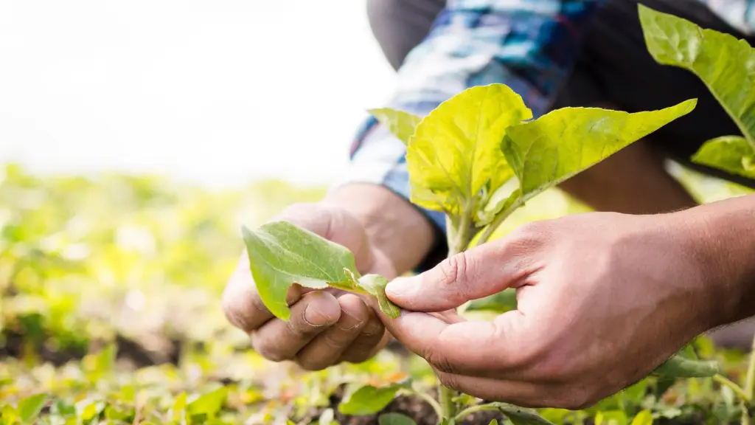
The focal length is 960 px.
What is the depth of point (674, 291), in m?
0.423
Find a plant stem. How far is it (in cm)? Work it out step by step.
Location: (454, 247)
Endpoints: (445, 418), (465, 209)
Apparent size = sqrt((465 - 445)**2 + (418 - 209)**2) = 210 px
True size ~ 10.9 cm
Distance from the camera = focal length * true size / apparent size = 960 * 10.9 / 210 = 49.8 cm
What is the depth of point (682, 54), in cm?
48.6
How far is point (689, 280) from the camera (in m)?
0.427
